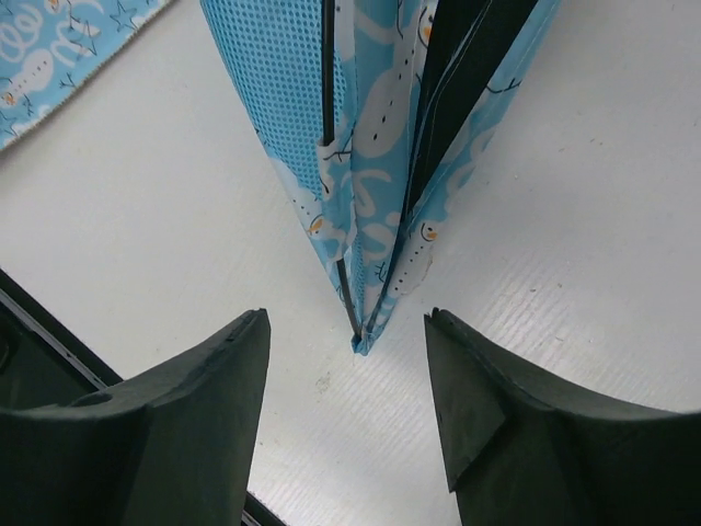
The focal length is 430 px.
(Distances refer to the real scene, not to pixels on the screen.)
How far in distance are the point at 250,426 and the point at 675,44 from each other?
0.31 meters

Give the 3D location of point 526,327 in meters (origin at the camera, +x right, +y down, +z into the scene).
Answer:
(0.116, 0.039, 0.283)

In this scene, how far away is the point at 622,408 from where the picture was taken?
0.226ft

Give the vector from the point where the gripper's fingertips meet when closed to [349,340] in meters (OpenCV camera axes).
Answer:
(0.000, 0.035, 0.164)

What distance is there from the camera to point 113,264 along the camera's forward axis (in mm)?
361

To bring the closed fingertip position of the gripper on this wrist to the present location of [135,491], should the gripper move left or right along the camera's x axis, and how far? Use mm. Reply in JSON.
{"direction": "left", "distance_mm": 31}

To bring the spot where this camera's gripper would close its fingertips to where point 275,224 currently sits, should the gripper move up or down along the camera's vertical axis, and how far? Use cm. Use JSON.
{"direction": "up", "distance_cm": 5.1}

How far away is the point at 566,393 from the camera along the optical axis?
0.08 m

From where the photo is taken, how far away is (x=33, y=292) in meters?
0.38

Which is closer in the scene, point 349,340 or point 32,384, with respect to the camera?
point 349,340

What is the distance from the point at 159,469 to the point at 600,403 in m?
0.07

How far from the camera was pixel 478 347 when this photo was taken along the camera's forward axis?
0.344 feet

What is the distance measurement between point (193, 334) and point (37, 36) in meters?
0.28

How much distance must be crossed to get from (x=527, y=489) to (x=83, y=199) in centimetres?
40.4

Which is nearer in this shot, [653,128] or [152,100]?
[653,128]

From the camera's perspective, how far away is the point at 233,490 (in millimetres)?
107

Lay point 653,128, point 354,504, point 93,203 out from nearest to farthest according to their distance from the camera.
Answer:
point 653,128 < point 354,504 < point 93,203

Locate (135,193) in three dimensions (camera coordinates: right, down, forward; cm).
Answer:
(-17.8, -6.2, 35.0)

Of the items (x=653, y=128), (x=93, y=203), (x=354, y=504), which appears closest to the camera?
(x=653, y=128)

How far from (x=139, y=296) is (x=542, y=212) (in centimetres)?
31.8

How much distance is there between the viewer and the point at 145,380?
0.280ft

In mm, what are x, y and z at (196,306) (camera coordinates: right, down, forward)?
(-125, 30, 343)

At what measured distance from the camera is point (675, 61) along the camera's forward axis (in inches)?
9.98

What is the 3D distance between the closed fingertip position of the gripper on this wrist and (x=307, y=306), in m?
0.17

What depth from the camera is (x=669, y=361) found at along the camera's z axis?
263 mm

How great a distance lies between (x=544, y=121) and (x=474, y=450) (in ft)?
0.79

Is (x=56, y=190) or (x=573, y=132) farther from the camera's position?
(x=56, y=190)
